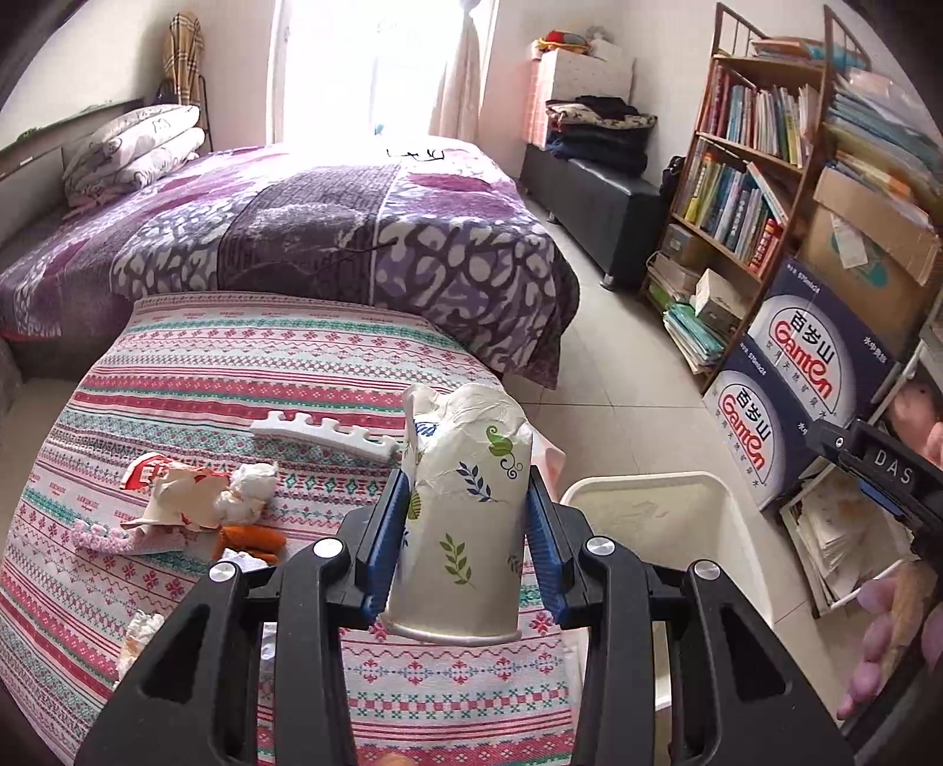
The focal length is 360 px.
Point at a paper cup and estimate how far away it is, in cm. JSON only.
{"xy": [457, 581], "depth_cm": 8.9}
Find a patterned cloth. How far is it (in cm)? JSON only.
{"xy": [198, 365], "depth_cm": 33.7}
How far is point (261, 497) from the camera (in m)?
0.236
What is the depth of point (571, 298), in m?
0.595
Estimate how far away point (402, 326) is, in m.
0.453
